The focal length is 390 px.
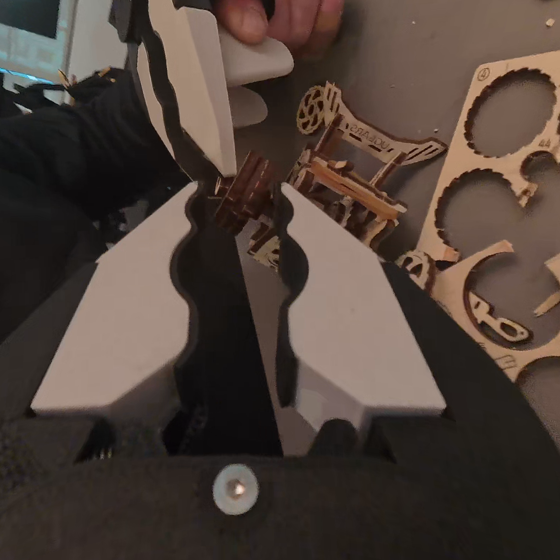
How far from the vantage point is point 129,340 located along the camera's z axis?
7.4 cm

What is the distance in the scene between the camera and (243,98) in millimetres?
187

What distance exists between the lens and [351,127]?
168 mm

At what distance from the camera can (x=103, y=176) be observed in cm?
37.3

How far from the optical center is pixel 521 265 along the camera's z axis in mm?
144

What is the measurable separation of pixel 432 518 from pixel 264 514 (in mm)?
20

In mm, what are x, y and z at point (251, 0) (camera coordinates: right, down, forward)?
(-12, -118, 145)

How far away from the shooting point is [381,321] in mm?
83

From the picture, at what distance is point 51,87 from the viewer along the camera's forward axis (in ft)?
4.168

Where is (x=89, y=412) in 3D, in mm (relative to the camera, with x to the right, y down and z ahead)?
(-31, 21, 63)

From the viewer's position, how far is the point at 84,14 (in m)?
3.588

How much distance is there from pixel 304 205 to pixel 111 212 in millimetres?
414

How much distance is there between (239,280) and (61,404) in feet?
0.879

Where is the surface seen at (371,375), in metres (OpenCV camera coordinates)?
(0.015, 0.016, 0.073)

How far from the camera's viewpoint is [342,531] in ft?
0.170

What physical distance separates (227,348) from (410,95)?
0.213 m
